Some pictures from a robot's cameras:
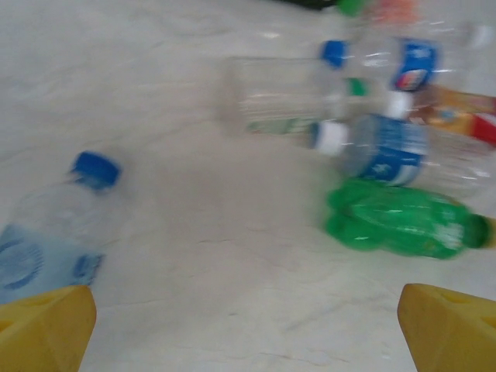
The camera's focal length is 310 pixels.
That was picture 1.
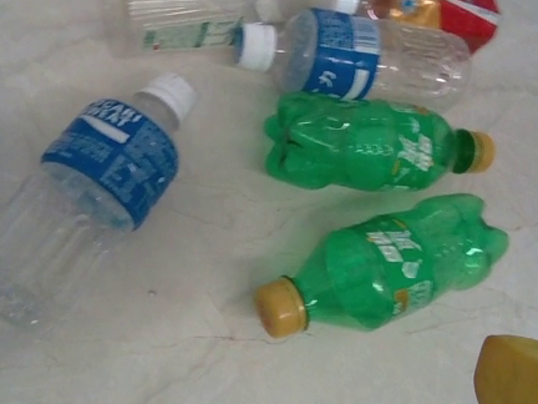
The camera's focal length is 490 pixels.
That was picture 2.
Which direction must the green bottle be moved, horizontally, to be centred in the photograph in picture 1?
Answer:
left
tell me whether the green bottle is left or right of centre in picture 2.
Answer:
right
